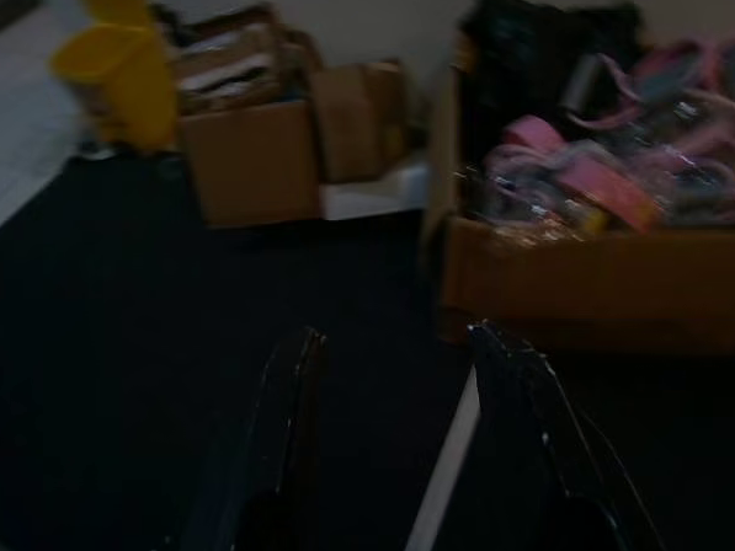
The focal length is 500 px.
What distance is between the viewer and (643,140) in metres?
0.714

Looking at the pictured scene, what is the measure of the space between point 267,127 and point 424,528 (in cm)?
74.2

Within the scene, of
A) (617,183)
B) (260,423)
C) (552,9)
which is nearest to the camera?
(260,423)

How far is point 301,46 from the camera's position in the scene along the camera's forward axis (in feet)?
3.350

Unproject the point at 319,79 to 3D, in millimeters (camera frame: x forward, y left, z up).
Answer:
(943, 89, 365)

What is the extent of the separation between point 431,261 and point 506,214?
0.139 meters

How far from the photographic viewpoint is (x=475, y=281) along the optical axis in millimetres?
717

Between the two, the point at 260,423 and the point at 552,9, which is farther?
the point at 552,9

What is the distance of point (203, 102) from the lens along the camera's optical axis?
0.950 m

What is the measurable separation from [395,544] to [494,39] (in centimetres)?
78.4

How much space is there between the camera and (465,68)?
838 millimetres

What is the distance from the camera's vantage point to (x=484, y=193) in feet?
2.300

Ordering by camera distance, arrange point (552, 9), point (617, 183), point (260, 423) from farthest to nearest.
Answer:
point (552, 9) > point (617, 183) > point (260, 423)

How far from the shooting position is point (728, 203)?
63.0 centimetres

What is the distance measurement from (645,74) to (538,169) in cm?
25.0

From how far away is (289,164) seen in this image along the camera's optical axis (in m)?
1.001

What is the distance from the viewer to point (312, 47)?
1.056 meters

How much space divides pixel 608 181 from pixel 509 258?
15.0 cm

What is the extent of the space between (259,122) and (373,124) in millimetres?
216

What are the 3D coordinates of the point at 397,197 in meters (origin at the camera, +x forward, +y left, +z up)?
(1.026, -0.060, 0.158)

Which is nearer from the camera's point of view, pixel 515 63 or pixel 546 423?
pixel 546 423

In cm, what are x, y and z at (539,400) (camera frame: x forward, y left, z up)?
(7.9, -2.7, -1.9)

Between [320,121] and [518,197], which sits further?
[320,121]
